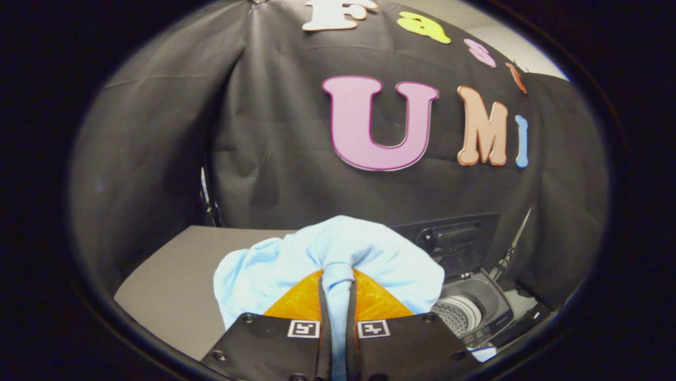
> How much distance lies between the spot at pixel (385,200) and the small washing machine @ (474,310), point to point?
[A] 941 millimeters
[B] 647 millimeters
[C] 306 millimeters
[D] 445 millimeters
[D]
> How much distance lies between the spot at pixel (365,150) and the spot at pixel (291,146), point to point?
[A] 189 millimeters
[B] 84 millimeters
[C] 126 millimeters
[A]
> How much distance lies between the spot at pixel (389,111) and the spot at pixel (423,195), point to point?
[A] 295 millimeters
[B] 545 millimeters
[A]
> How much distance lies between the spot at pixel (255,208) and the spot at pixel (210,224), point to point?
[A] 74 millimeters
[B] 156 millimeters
[B]
